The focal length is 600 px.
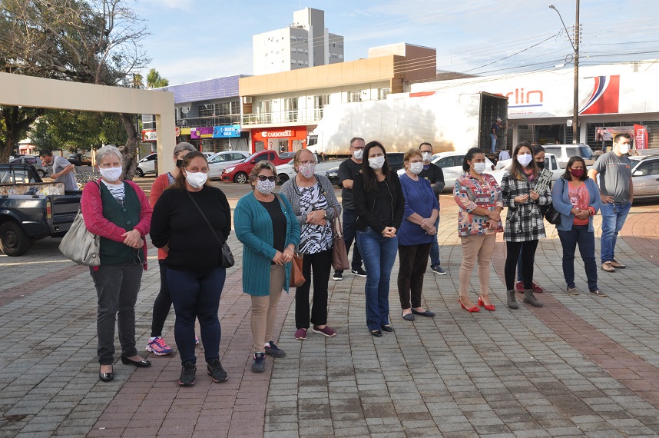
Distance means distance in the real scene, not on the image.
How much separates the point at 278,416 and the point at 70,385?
5.70ft

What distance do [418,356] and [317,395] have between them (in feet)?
3.97

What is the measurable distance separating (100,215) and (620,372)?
14.0 ft

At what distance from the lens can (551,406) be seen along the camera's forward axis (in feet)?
13.8

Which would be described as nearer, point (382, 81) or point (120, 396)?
point (120, 396)

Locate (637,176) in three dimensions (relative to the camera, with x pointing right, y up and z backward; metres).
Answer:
(8.63, 1.20, -16.86)

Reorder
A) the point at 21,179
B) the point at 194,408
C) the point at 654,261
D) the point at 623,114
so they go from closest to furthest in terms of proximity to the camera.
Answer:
the point at 194,408
the point at 654,261
the point at 21,179
the point at 623,114

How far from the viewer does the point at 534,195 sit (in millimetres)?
6750

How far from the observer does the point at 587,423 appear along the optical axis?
154 inches

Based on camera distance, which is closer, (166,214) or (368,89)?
(166,214)

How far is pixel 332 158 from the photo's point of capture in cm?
3014

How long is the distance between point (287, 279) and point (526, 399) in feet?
6.87

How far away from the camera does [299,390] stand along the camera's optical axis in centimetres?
454

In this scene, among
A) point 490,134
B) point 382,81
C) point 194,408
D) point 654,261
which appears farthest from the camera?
point 382,81

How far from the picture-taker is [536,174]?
273 inches

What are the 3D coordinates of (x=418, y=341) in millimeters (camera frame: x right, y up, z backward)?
(840, -1161, -5695)

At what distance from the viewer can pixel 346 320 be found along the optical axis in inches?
251

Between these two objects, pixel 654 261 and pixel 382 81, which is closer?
pixel 654 261

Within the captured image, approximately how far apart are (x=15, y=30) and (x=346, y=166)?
64.6ft

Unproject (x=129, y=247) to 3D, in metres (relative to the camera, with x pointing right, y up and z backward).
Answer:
(-1.58, -0.22, -4.74)

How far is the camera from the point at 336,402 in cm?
432

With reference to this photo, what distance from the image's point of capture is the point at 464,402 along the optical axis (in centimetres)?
430

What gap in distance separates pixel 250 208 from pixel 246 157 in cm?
2636
